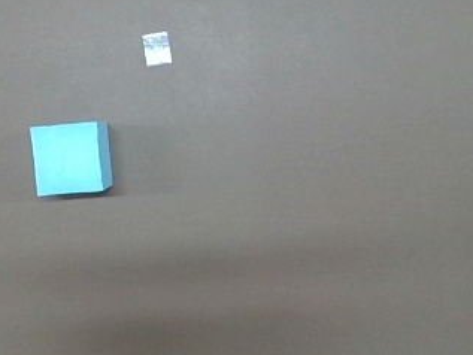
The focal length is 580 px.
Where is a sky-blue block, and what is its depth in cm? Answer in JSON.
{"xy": [70, 152], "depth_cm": 49.8}
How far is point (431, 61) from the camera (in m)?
0.53
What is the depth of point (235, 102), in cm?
54.5
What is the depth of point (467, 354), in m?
0.56
